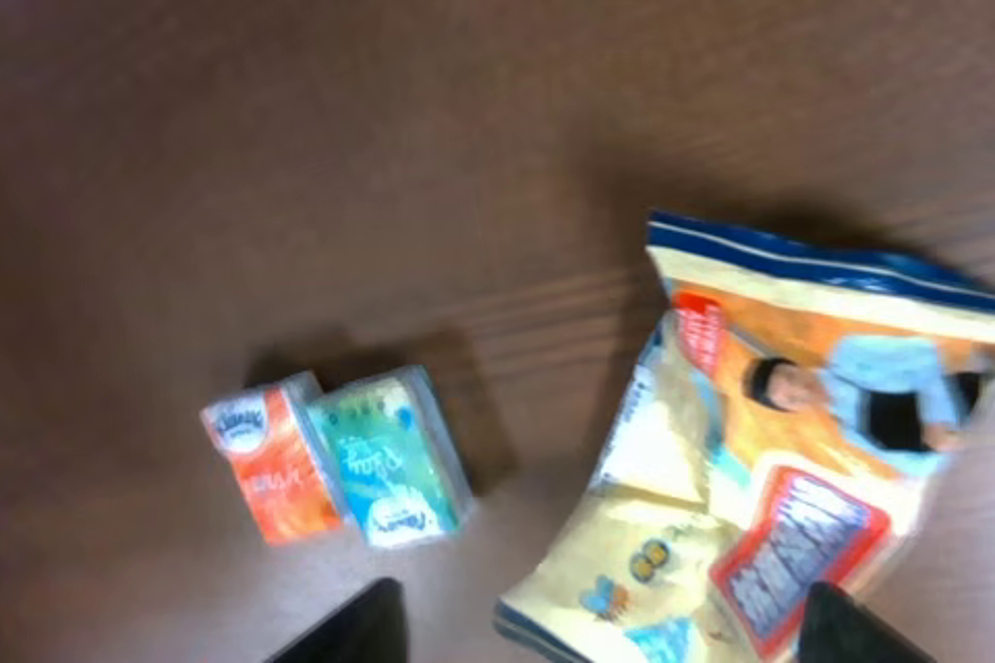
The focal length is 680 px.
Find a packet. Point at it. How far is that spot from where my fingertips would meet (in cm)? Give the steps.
Where the fingertips would meet: pixel (597, 617), depth ≈ 9.5 cm
Packet: pixel (828, 359), depth ≈ 20.7 cm
Forward = object depth − fingertip depth = 20.7 − 9.5 = 11.2 cm
Right of the fingertips ≈ 7.1 cm
Down from the fingertips ≈ -3.8 cm
Straight-line distance = √(forward² + right² + down²) = √(11.2² + 7.1² + (-3.8)²) = 13.8 cm
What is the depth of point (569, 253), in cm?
27.2
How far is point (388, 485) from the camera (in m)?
0.295
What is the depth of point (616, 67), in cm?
24.4
